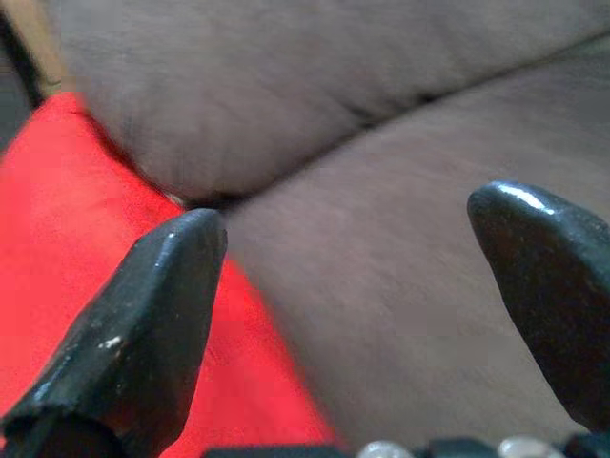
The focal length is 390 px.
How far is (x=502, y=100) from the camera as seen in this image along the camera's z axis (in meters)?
0.29

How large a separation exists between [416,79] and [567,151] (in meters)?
0.12

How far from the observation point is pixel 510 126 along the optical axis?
0.854 ft

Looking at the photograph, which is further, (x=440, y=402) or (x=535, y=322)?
(x=440, y=402)

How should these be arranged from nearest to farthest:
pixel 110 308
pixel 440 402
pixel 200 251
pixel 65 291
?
pixel 110 308, pixel 200 251, pixel 440 402, pixel 65 291

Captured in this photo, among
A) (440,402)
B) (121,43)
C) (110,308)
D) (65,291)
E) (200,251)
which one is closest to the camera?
(110,308)

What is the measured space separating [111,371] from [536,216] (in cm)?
8.0

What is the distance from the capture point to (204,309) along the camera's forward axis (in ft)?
0.27

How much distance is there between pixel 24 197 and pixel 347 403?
0.769ft

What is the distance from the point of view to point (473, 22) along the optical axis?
314 mm

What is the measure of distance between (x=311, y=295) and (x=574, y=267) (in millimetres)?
151

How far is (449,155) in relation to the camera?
0.811ft

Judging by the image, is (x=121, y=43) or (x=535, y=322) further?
(x=121, y=43)

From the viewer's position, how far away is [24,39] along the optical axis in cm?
81.6

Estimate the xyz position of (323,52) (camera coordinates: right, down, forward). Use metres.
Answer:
(0.013, -0.117, 0.263)

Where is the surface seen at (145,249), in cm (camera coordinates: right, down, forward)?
(-3.0, 0.5, 7.2)

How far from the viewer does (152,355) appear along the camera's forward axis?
0.06 metres

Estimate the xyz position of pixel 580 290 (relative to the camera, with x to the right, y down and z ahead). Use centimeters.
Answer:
(4.6, 1.1, 6.5)

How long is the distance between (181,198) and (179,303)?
206 mm

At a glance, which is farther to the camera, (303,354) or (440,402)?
(303,354)

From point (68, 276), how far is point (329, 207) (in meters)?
0.14

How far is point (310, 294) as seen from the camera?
0.21 m

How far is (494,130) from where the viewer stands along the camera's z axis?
0.851 feet
